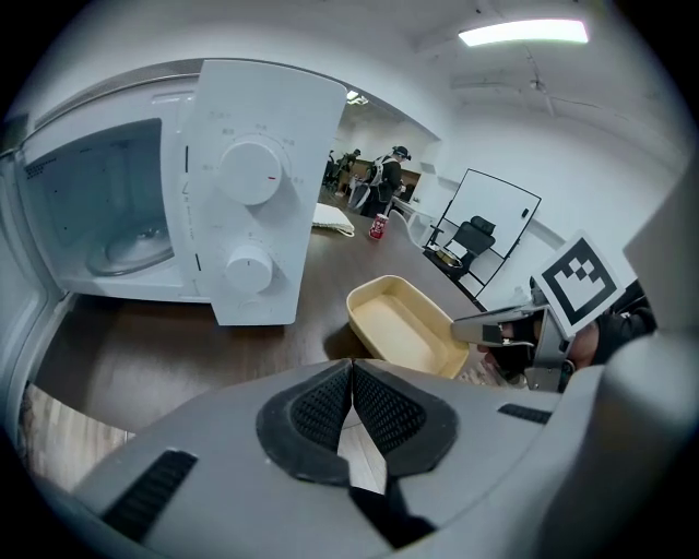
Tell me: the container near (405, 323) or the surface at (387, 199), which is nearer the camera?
The container near (405, 323)
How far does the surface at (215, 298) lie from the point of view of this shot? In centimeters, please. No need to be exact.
14 centimeters
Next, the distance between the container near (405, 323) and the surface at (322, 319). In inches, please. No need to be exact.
5 inches
